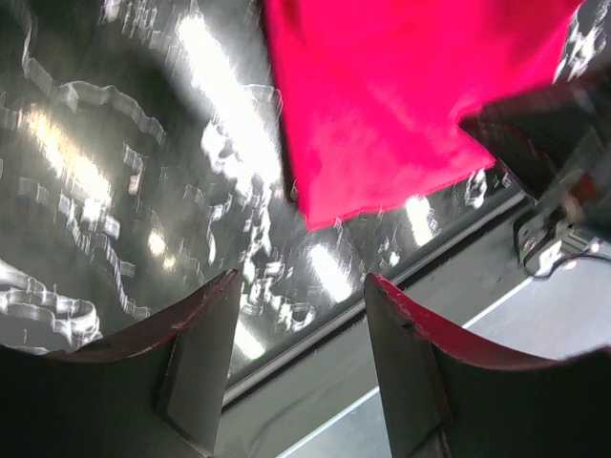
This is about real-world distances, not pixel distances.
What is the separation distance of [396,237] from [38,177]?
0.910 ft

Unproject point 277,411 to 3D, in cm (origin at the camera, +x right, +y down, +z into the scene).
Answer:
(-3.2, 19.2, 39.6)

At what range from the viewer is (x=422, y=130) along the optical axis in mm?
273

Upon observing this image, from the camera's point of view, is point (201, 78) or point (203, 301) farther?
point (201, 78)

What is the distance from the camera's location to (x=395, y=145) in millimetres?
268

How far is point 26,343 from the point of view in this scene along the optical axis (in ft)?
0.834

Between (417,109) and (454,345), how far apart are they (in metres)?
0.223

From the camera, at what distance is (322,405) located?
0.421 m

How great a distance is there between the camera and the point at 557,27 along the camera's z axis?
281mm

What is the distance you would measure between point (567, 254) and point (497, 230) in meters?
0.148

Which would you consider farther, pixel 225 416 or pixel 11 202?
pixel 225 416

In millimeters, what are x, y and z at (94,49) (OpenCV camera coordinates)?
(-113, -97, 194)

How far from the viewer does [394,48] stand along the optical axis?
0.236 m

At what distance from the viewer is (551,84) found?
0.627 ft

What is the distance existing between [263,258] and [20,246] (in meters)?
0.160

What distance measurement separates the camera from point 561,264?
1.603ft

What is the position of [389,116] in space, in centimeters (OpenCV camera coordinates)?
(5.7, -8.0, 25.6)

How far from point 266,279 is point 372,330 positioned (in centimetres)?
18.4

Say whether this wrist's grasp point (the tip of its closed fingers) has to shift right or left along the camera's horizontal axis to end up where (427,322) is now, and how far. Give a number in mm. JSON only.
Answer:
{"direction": "right", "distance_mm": 32}

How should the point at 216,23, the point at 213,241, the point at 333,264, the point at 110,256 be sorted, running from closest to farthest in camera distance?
the point at 216,23, the point at 110,256, the point at 213,241, the point at 333,264

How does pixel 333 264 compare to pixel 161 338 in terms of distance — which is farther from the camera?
pixel 333 264

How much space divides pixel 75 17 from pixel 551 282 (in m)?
0.578

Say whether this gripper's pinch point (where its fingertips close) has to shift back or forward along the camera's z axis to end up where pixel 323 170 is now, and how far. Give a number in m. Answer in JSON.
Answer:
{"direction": "forward", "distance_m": 0.107}

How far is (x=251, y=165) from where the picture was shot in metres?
0.259

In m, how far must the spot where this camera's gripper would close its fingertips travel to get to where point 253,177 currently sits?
0.134

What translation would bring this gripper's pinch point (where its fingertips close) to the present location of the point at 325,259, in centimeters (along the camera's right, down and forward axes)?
(1.8, 0.4, 17.7)

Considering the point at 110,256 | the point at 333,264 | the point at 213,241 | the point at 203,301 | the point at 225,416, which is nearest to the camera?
the point at 203,301
